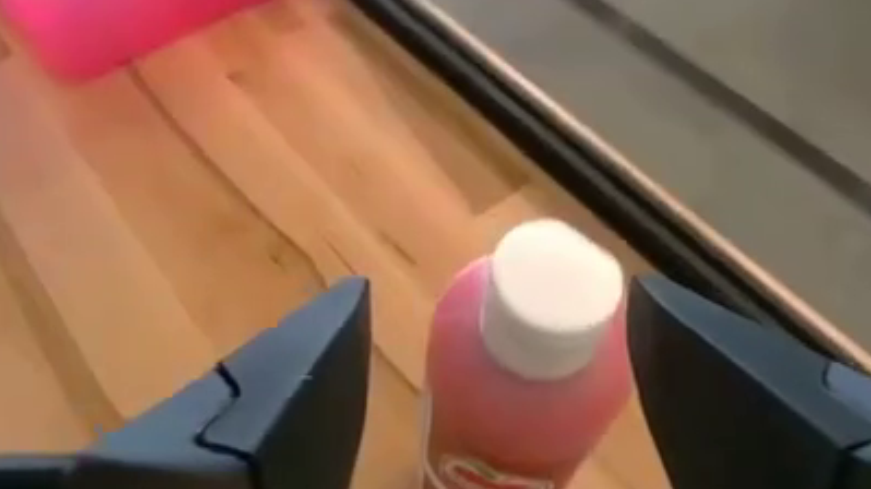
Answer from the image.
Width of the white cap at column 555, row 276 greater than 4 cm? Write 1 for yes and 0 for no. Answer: 0
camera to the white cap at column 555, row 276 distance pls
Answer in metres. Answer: 0.143 m
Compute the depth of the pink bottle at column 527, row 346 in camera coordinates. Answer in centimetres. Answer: 14.4 cm
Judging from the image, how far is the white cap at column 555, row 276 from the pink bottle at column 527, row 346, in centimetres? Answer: 1.5 cm
